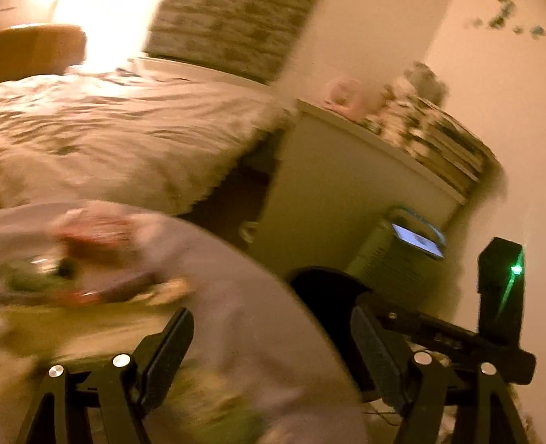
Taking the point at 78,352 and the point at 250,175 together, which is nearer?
the point at 78,352

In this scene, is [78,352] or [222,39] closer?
[78,352]

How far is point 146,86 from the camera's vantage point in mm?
1516

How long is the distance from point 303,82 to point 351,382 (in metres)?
1.815

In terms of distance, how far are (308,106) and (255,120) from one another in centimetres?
80.4

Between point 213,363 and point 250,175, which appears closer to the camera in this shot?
point 213,363

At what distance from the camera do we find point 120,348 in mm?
164

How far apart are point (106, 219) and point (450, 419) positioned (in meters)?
0.415

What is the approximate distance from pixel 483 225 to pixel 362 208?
1.297 ft

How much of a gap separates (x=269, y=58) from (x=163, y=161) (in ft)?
4.583

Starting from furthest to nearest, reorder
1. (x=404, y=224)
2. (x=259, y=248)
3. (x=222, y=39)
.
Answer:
(x=222, y=39) > (x=259, y=248) > (x=404, y=224)

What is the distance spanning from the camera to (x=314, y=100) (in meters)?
1.640

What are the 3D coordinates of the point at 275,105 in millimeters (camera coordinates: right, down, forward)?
(18, -793, 1574)

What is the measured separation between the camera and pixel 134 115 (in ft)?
3.379

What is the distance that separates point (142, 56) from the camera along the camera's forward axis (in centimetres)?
160.7

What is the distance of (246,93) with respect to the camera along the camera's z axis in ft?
4.942

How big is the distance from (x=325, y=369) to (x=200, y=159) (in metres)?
0.762

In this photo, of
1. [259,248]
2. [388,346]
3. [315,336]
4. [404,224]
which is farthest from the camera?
[259,248]

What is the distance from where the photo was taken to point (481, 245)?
0.533 metres

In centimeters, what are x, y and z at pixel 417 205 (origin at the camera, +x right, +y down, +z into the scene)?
(43.9, -6.0, 67.4)

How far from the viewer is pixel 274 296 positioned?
29.0cm

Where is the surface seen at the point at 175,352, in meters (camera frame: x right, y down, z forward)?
(-0.042, 0.054, 0.089)

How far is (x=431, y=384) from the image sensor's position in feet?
0.184
